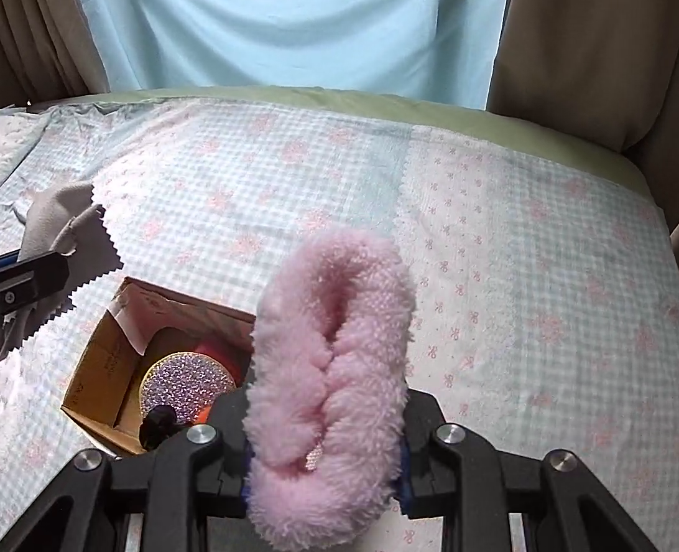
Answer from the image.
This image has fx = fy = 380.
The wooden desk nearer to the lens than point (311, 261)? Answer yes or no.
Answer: There isn't a wooden desk in this view.
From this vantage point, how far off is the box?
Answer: 13.7 inches.
